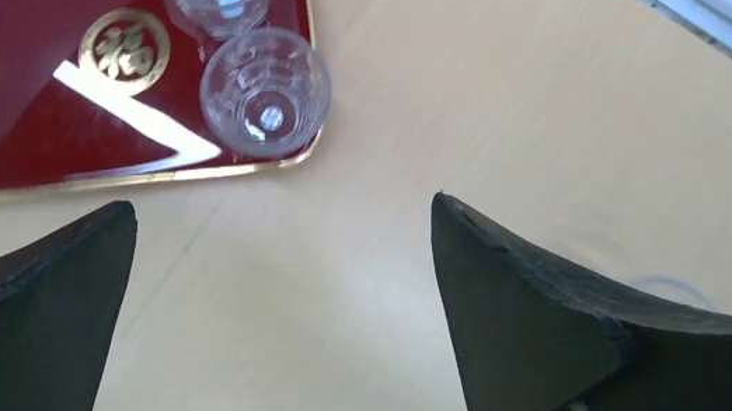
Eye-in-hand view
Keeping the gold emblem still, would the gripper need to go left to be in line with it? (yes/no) Yes.
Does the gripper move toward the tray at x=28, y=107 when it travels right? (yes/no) No.
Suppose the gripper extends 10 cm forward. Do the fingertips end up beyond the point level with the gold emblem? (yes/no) No.
